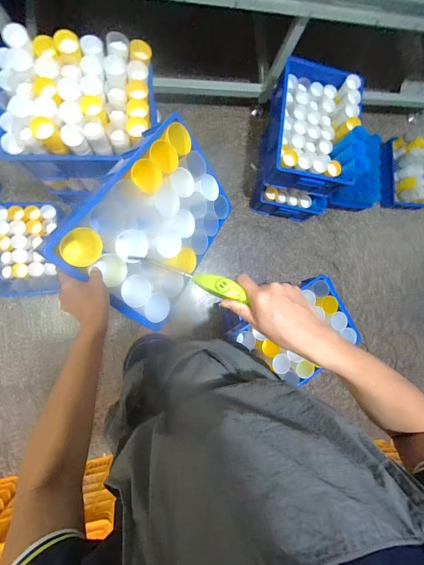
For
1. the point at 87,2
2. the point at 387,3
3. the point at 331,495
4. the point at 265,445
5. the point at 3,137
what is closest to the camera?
the point at 331,495

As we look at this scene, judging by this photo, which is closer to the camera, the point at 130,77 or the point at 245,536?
the point at 245,536

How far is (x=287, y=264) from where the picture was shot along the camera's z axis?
1.39 metres

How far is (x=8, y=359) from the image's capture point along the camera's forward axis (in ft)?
3.69

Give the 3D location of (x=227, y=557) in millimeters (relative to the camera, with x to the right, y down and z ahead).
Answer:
(10, 173, 158)

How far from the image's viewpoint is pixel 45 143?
2.377 ft

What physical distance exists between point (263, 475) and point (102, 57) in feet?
3.38

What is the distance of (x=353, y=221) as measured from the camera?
4.715 feet

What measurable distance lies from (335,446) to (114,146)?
35.45 inches

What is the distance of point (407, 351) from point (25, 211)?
2.09 metres

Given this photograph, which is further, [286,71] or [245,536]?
[286,71]

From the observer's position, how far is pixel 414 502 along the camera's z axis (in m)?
0.19

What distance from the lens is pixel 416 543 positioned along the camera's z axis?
0.565 feet

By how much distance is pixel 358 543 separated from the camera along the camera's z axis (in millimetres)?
167

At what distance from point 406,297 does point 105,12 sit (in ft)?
7.14

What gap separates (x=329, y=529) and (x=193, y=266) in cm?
49.2

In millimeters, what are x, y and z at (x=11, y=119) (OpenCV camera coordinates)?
(-568, -463, 711)

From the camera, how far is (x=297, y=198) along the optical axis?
122.4 centimetres

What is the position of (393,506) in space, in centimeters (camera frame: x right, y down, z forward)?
(13.7, 17.0, 19.1)

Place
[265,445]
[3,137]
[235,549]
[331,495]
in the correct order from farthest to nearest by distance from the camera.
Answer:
[3,137] > [265,445] > [331,495] > [235,549]

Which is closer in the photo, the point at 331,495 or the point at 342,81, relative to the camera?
the point at 331,495

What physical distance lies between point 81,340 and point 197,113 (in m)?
1.38

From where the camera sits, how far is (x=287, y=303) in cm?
30.9
